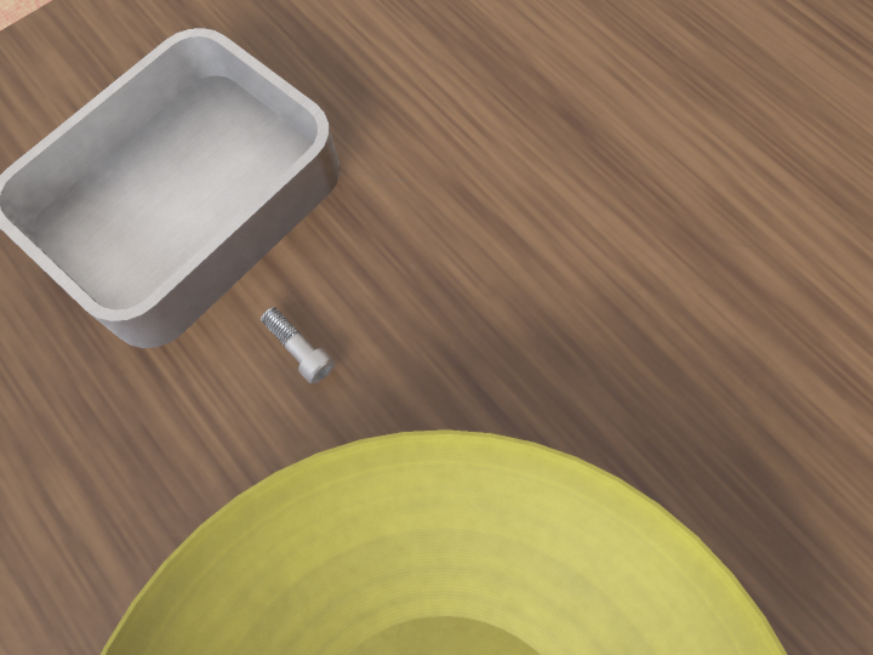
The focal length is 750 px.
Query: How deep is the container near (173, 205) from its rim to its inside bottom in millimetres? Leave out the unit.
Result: 24
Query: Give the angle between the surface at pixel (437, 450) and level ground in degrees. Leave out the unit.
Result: 61
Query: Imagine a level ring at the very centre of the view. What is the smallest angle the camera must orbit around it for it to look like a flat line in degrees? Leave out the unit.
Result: 69
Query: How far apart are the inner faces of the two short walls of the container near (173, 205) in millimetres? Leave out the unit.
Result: 108
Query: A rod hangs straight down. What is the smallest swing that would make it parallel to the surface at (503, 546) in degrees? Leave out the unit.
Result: 51
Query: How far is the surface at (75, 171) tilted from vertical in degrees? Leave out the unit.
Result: 1
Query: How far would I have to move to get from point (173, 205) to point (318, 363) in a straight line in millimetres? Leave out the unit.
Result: 98
